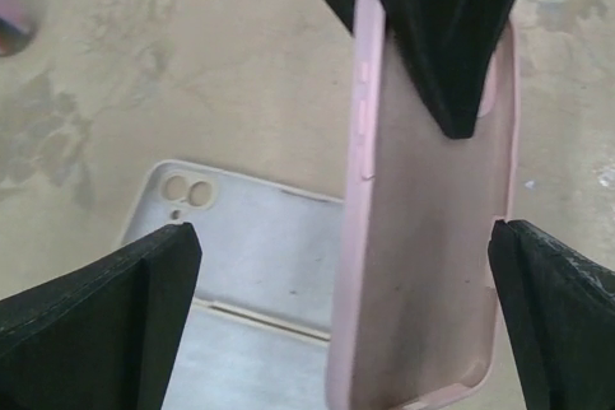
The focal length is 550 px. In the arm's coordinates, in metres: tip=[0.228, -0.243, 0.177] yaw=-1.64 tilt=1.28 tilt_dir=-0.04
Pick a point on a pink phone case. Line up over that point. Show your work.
Pink phone case: pixel (429, 183)
Going straight down, the gripper lands at: (355, 250)
Gap right in the picture ≈ 0.023 m
Gap up in the picture ≈ 0.029 m
Picture right, in the arm's axes = (cos(yaw), sin(yaw)) = (cos(-1.64), sin(-1.64)) = (-0.069, -0.998)
Picture up, in the arm's axes = (-sin(yaw), cos(yaw)) = (0.998, -0.069)
Move = gap right × picture right + gap up × picture up = 0.023 × (-0.069, -0.998) + 0.029 × (0.998, -0.069) = (0.027, -0.025) m
Target = tip + move = (0.228, -0.243) + (0.027, -0.025) = (0.255, -0.268) m
Length of the move = √(0.027² + (-0.025)²) = 0.037 m
Lined up to begin with (within 0.02 m)? 0.037 ≥ 0.02, so no
